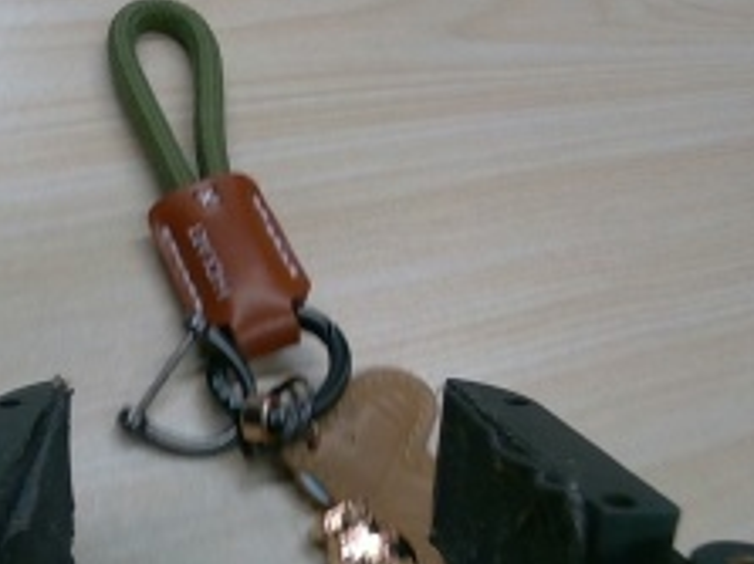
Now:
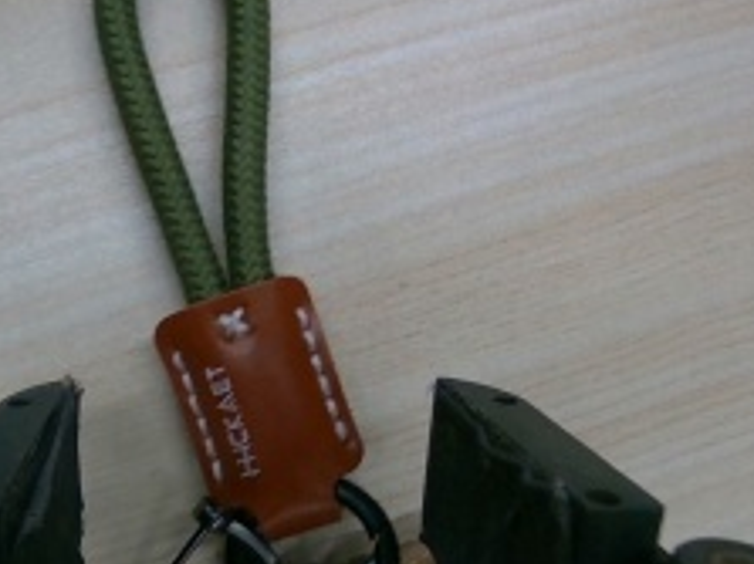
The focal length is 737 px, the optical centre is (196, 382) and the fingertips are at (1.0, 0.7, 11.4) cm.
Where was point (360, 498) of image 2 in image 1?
[316, 316]
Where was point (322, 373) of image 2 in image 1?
[276, 236]
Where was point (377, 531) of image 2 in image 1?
[331, 341]
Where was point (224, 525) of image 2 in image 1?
[205, 330]
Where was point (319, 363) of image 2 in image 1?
[272, 230]
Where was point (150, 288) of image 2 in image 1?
[142, 203]
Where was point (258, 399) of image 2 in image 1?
[228, 245]
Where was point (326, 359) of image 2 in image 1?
[277, 228]
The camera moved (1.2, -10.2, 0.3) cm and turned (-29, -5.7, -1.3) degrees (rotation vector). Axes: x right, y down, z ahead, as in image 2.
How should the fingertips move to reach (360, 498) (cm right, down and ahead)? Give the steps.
Match in image 1: (316, 316)
Lens distortion: small
With the camera's turn undone = (316, 316) rotated by (29, 5.7, 1.3) degrees = (434, -121)
Shift in y = -121 − 498 = -619 px
Pixels from centre = -121 − 382 = -503 px
Depth = (focal length × move down − pixels from centre × move ahead) / shift = (737 × (-10.2) − (-503) × 0.3) / (-619) = (-7517.4 − (-150.9)) / (-619) = -7366.5 / (-619) = 11.9 cm
Right of the camera = (x − centre x) × depth / focal length = (360 − 196) × 11.9 / 737 = 2.6 cm
Down from the camera = (y − centre y) × depth / focal length = (498 − 382) × 11.9 / 737 = 1.9 cm
Offset = (right, down, depth) − fingertips = (2.6, 1.9, 11.9) − (1.0, 0.7, 11.4) = (1.6, 1.2, 0.5) cm
Between the fingers? maybe
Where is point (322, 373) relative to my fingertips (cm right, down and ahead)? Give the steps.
Match in image 1: (276, 236)
Lens distortion: small
With the camera's turn undone = (276, 236) rotated by (29, 5.7, 1.3) degrees = (397, -246)
Shift in y = -246 − 373 = -619 px
Pixels from centre = -246 − 382 = -628 px
Depth = (focal length × move down − pixels from centre × move ahead) / shift = (737 × (-10.2) − (-628) × 0.3) / (-619) = (-7517.4 − (-188.4)) / (-619) = -7329 / (-619) = 11.8 cm
Right of the camera = (x − centre x) × depth / focal length = (322 − 196) × 11.8 / 737 = 2.0 cm
Down from the camera = (y − centre y) × depth / focal length = (373 − 382) × 11.8 / 737 = -0.1 cm
Offset = (right, down, depth) − fingertips = (2.0, -0.1, 11.8) − (1.0, 0.7, 11.4) = (1.0, -0.8, 0.4) cm
Between the fingers? maybe
